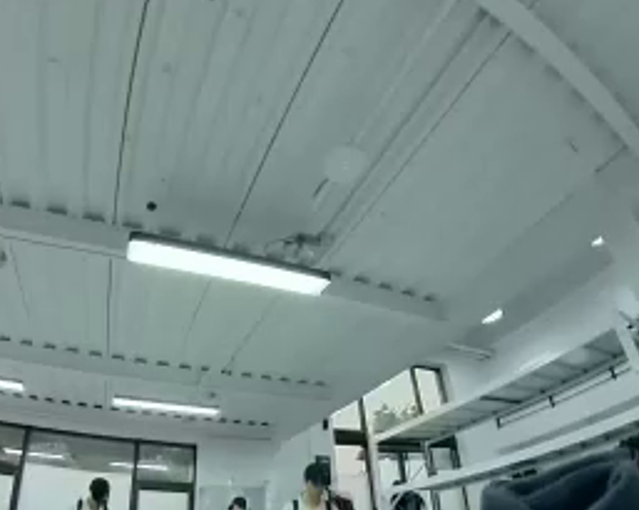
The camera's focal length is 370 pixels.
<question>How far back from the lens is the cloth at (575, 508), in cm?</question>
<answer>10.5 centimeters.</answer>
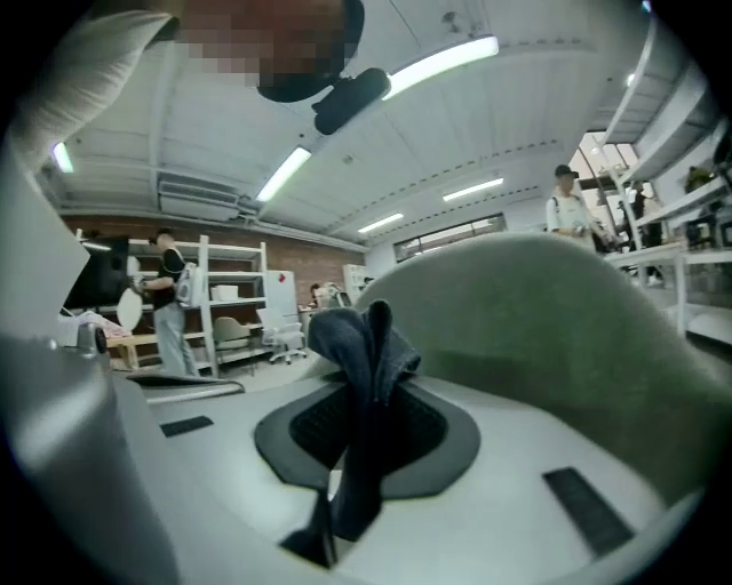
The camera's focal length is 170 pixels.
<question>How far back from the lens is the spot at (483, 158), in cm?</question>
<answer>236.4 centimeters.</answer>
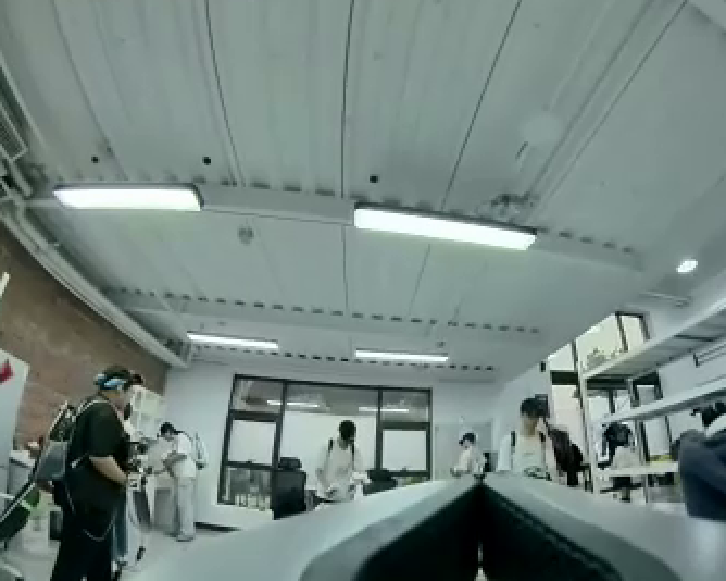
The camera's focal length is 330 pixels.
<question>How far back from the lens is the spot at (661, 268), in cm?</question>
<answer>208.1 centimeters.</answer>
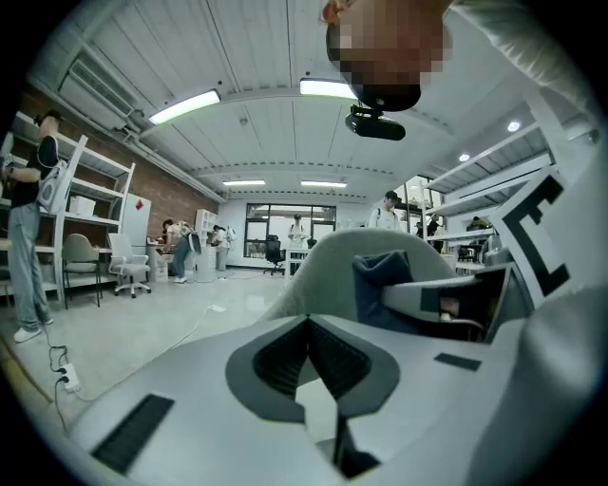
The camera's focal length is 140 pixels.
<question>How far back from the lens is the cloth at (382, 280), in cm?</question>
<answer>14.6 centimeters.</answer>
